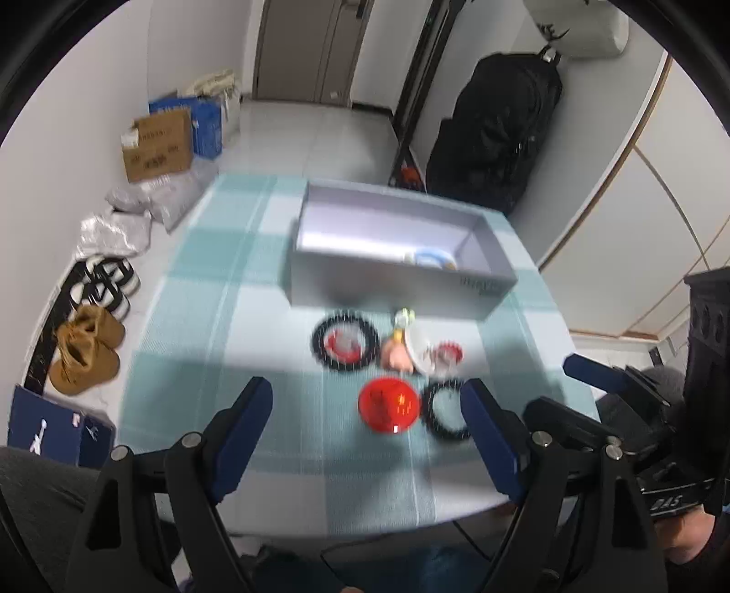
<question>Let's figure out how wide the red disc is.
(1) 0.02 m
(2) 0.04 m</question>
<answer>2</answer>
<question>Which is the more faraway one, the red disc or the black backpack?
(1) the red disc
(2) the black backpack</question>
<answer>2</answer>
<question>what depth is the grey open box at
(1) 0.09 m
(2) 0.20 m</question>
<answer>2</answer>
